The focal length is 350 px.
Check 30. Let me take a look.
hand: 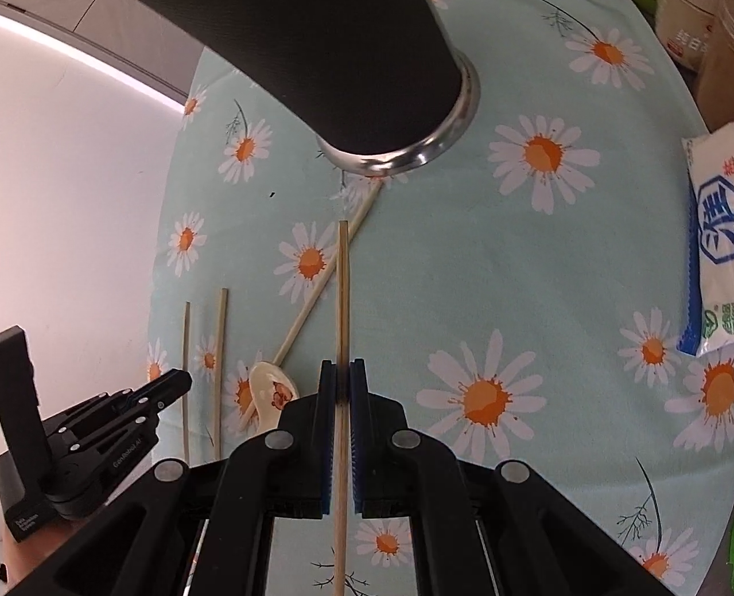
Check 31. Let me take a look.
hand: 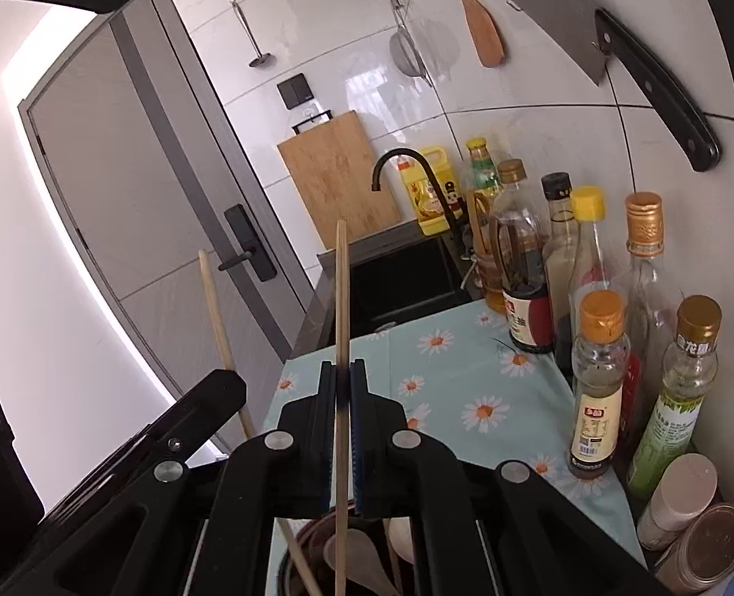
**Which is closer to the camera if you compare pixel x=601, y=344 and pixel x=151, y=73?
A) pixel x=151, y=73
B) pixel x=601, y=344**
B

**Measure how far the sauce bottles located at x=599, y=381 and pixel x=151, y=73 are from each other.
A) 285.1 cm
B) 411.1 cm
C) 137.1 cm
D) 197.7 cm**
C

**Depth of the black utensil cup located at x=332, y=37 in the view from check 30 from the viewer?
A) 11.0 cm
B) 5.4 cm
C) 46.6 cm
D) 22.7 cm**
A

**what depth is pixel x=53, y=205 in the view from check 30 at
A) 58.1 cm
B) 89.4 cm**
B

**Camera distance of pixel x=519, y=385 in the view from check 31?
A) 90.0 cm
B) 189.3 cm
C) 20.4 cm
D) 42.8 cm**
D

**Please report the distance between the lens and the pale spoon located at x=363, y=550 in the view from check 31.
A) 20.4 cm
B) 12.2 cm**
A

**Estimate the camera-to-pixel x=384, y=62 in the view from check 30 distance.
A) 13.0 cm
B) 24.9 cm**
A

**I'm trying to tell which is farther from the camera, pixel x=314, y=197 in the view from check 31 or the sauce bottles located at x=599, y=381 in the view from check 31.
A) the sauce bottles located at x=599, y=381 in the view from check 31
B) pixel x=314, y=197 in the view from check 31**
B

